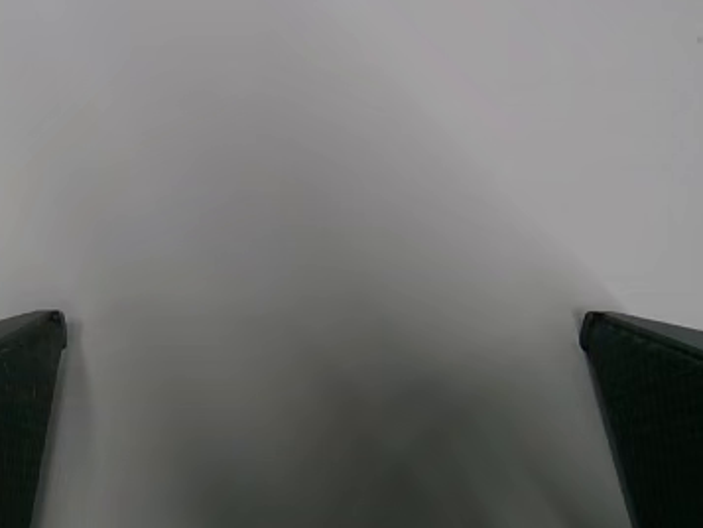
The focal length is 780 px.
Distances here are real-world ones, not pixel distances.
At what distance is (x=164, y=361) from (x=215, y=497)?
19 mm

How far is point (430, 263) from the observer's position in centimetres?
10.9

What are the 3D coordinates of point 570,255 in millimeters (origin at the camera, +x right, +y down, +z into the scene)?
(30, -1, 111)

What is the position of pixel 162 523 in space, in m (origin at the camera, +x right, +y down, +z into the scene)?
(-0.022, 0.030, 0.088)

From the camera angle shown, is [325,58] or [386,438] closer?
[386,438]

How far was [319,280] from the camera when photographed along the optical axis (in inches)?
4.18

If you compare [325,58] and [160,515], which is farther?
[325,58]

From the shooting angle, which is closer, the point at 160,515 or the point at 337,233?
the point at 160,515

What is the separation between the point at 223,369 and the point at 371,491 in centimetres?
2.4

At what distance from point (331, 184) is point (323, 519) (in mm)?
48

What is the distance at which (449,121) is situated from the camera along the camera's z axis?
0.122 meters

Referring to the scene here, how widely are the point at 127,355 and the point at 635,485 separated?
0.062m

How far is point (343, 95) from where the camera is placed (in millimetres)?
124

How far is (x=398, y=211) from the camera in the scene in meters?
0.113

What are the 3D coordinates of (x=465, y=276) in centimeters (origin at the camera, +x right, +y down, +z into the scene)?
(1.5, 0.2, 10.8)

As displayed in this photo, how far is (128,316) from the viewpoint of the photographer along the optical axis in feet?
0.334

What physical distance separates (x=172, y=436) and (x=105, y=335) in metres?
0.017

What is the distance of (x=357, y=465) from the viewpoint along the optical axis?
0.093 m

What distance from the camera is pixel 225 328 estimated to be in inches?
4.00

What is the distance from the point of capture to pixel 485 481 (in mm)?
94
